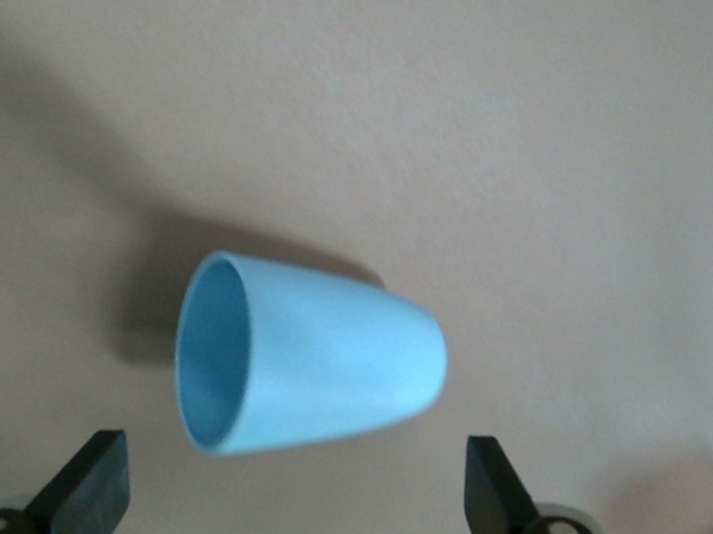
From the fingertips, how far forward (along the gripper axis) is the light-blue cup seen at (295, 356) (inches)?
1.9
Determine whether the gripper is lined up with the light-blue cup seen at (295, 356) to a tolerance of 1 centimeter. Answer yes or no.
No
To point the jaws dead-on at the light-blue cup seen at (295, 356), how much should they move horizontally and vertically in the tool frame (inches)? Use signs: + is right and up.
(-0.2, 0.9)
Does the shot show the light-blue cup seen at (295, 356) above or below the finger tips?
Above
